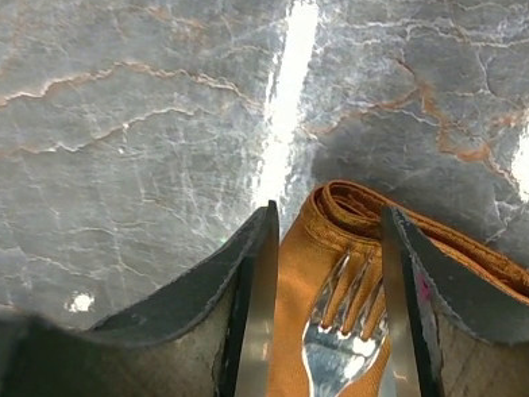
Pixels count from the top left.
Depth estimate for the fork, please. (in inches) A rough figure will do. 7 in
The cloth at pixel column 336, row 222 — depth? (in inches) A rough figure will do. 6 in
Verify: TCP axis passes within 0.8 in of the cloth. Return a boolean. True
